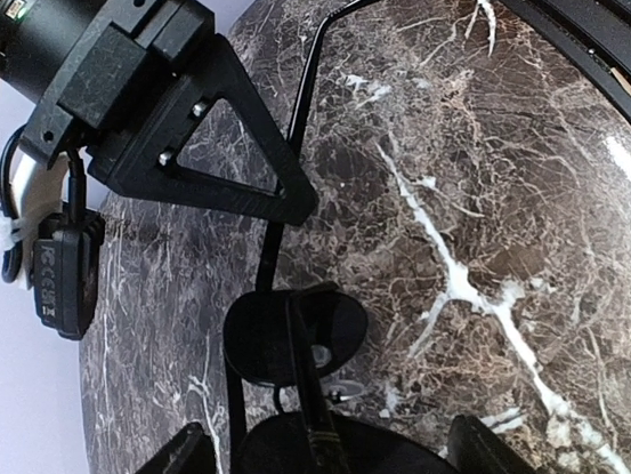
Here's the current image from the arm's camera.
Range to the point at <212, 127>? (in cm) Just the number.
38.5
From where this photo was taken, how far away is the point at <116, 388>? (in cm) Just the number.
41.1
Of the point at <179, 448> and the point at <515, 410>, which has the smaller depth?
point at <179, 448>
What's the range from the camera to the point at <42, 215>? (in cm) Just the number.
13.3
